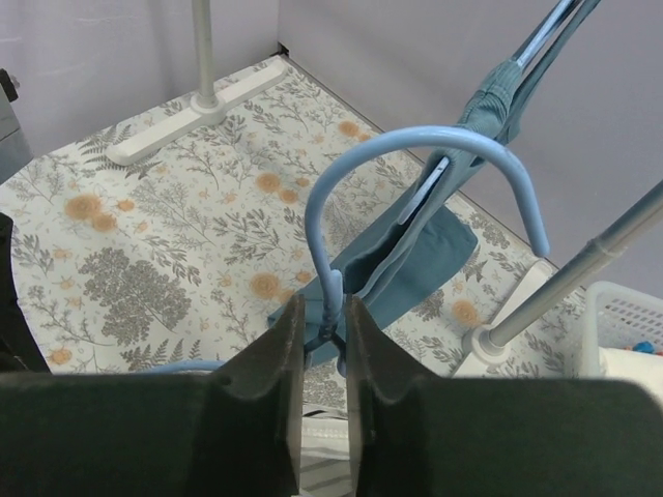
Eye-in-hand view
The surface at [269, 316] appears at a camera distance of 52 cm.
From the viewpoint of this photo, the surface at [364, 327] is 11 cm away.
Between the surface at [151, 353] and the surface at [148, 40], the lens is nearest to the surface at [151, 353].
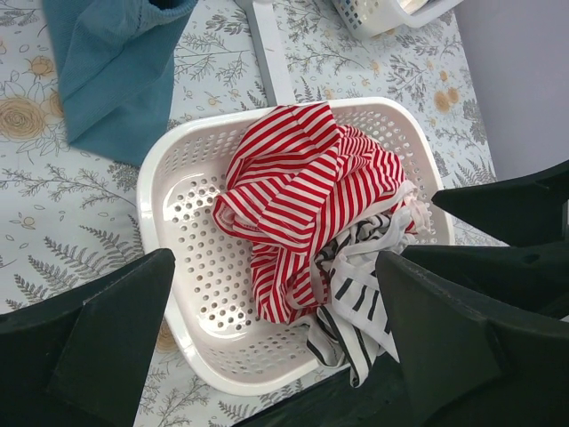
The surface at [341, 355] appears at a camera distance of 31 cm.
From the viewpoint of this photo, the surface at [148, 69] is 30 cm away.
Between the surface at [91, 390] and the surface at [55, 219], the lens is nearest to the surface at [91, 390].
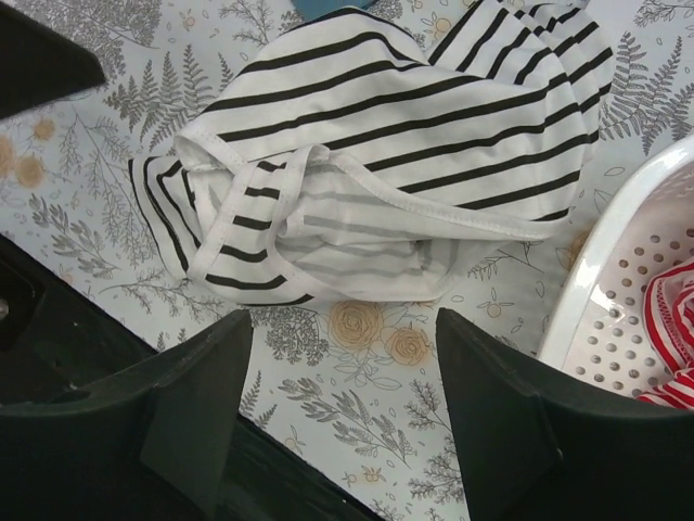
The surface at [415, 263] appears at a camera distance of 29 cm.
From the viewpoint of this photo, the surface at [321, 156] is 24 cm away.
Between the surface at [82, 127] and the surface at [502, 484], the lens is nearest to the surface at [502, 484].
